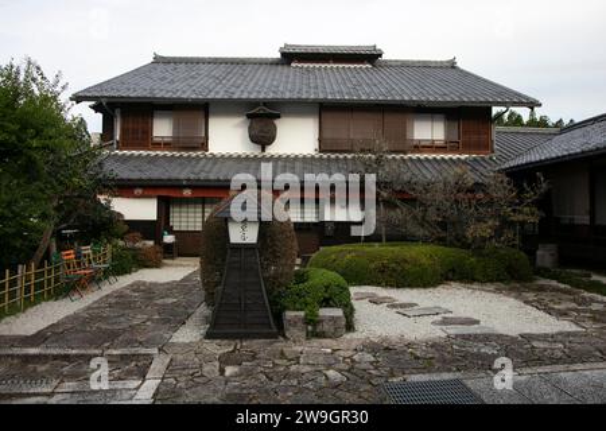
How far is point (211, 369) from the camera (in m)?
4.879
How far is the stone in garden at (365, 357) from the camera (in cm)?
529.7
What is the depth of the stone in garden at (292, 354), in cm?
540.6
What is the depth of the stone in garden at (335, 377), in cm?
469.5
